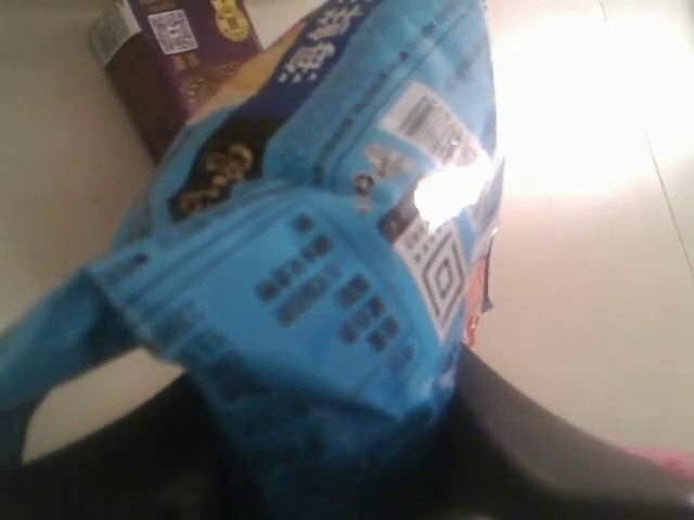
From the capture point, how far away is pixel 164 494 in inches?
2.13

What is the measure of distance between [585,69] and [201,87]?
16.33 inches

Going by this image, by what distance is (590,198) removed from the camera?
0.45 meters

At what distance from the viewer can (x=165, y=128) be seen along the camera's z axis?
0.20m

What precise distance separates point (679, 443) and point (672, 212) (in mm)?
231

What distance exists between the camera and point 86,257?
187 millimetres

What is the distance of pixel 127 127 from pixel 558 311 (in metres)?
0.31

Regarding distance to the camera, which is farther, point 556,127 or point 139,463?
point 556,127

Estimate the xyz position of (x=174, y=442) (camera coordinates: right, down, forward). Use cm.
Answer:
(-2.1, 2.6, 6.7)

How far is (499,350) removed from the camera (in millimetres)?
327

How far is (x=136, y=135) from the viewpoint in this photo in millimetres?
206

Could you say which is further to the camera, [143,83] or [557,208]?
[557,208]

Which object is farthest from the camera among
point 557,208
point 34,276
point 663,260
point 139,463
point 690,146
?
point 690,146

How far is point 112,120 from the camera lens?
202 mm

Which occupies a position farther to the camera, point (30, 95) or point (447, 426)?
point (30, 95)

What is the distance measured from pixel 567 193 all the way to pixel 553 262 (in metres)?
0.07

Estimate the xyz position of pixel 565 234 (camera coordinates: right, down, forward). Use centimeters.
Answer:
(16.7, -0.1, 40.7)

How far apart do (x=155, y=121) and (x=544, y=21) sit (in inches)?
15.00

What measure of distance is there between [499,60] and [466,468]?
38.2cm

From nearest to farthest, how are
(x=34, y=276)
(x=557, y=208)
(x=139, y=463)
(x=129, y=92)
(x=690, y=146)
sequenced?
(x=139, y=463) → (x=34, y=276) → (x=129, y=92) → (x=557, y=208) → (x=690, y=146)

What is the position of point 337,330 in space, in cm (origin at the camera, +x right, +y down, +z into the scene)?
(-0.1, 1.2, 7.0)

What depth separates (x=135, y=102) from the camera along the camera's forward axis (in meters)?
0.20

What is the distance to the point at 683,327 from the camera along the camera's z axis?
51.8cm
